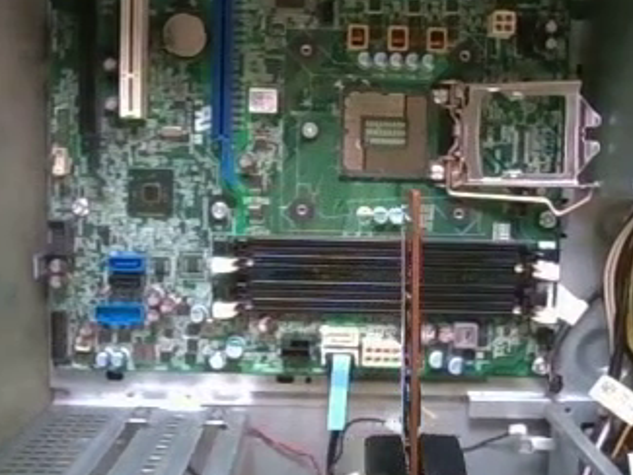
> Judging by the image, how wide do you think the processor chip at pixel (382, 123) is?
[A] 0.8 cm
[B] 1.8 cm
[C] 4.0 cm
C
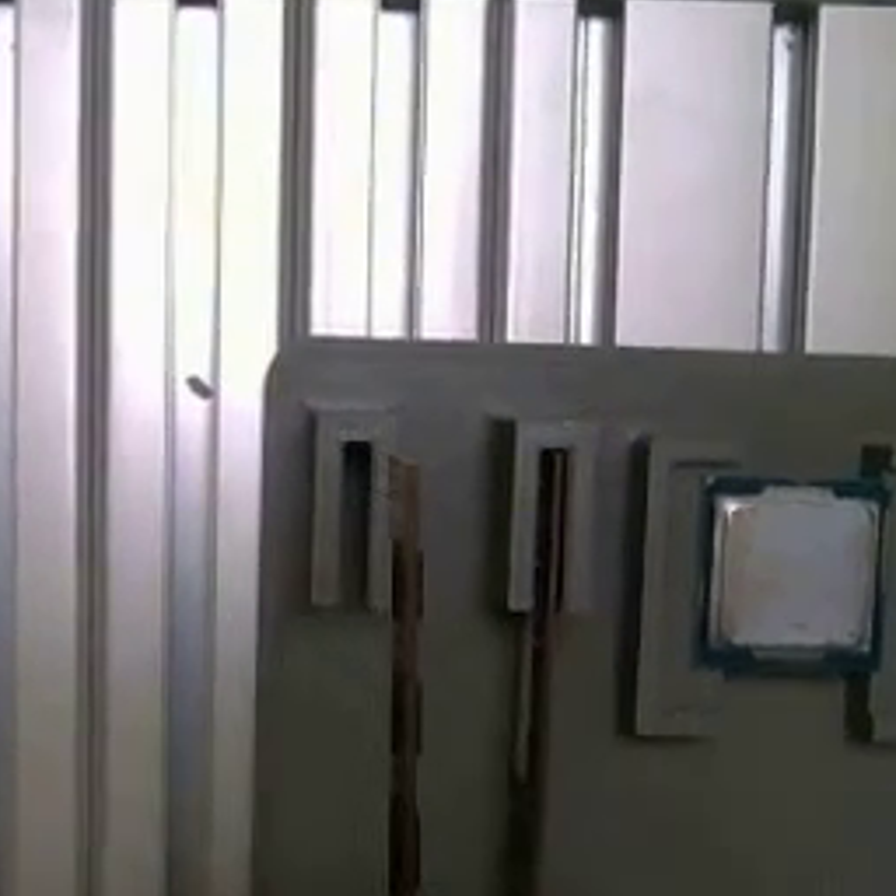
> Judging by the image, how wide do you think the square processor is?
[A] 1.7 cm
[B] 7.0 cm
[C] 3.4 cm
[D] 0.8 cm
C
